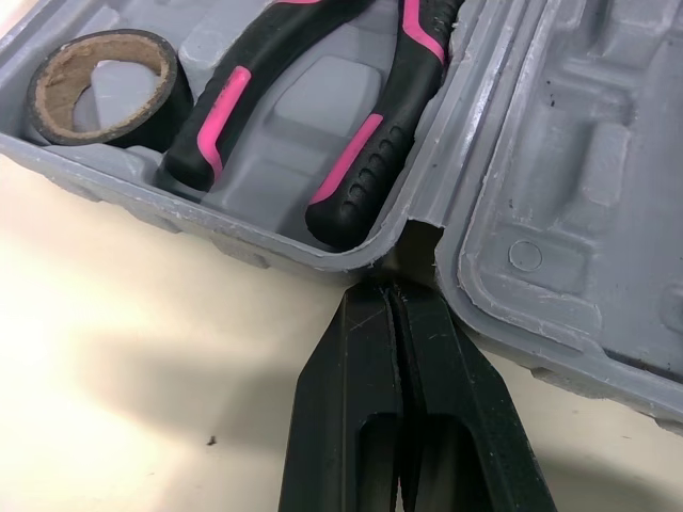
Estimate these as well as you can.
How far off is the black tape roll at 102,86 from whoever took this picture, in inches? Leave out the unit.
4.4
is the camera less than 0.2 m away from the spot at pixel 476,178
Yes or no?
yes
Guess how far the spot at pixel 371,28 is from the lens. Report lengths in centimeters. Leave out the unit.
12.3
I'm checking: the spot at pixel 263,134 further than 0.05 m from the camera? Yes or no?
yes
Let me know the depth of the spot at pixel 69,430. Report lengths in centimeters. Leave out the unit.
9.3
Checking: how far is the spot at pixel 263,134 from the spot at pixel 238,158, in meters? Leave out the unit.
0.009
